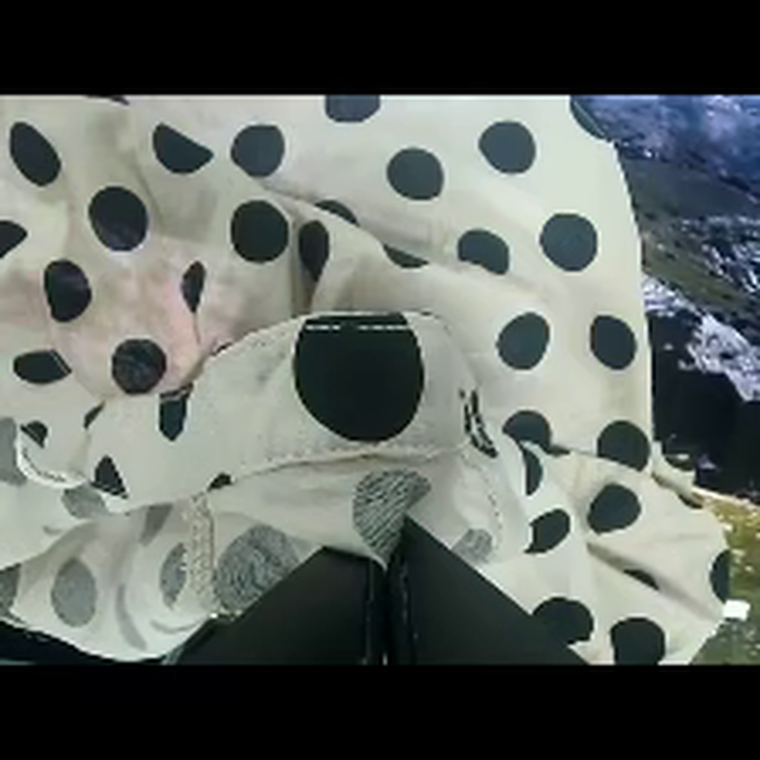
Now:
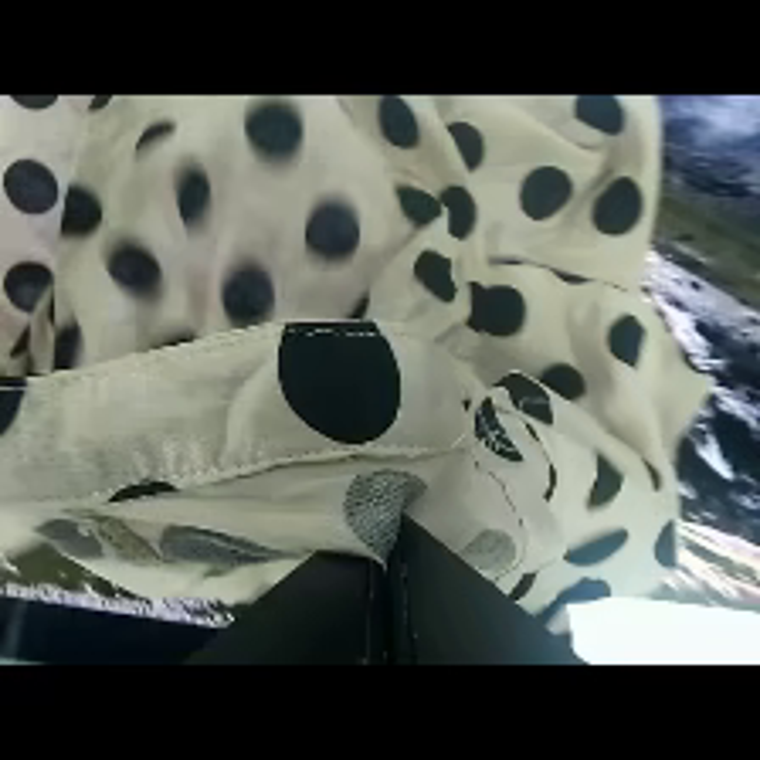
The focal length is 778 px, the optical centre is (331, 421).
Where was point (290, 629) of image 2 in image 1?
on the gripper
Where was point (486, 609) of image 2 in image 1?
on the gripper
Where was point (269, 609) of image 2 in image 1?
on the gripper
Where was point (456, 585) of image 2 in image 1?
on the gripper
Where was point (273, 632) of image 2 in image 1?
on the gripper
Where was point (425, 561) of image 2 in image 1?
on the gripper
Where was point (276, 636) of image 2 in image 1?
on the gripper
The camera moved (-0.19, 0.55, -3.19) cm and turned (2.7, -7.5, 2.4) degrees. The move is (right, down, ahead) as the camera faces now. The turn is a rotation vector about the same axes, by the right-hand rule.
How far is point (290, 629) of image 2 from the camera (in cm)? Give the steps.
In image 1: it moves with the camera, so can't triangulate
Depth by eye: about 10.8 cm
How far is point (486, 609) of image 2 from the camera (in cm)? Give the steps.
In image 1: it moves with the camera, so can't triangulate
Depth by eye: about 11.7 cm
